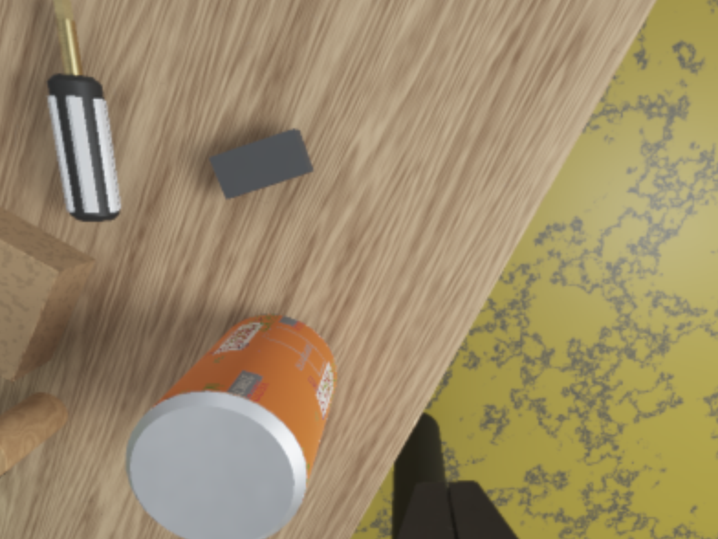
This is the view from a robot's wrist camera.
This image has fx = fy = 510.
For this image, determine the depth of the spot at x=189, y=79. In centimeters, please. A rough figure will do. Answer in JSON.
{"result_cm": 28}
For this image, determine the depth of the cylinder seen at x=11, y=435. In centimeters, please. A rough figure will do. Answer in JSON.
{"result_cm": 29}
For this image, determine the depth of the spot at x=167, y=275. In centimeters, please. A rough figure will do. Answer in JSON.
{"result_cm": 30}
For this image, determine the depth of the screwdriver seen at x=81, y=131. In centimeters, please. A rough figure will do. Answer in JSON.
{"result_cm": 27}
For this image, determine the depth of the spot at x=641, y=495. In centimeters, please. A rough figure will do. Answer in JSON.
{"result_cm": 97}
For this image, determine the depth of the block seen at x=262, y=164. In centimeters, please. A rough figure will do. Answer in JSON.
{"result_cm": 27}
